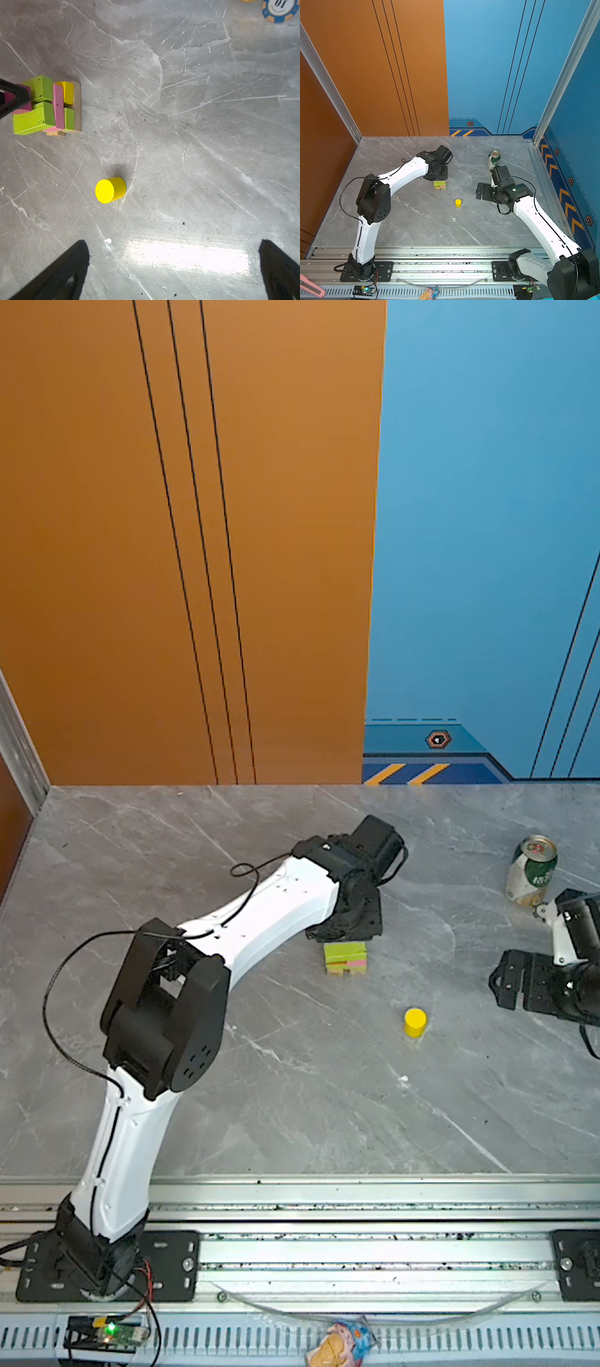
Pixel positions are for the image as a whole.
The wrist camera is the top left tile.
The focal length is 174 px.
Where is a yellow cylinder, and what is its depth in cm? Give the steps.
Position in the image: (109, 190)
Opposite edges: (106, 179), (115, 200)
Size in the image = √((115 − 106)² + (200 − 179)²) = 23 px
Real size ≈ 2.9 cm
Depth = focal length × real size ÷ size in the image = 174 × 2.9 ÷ 23 = 21.9 cm
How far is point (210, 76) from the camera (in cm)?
22.8
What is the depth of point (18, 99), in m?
0.208
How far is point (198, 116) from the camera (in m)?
0.231
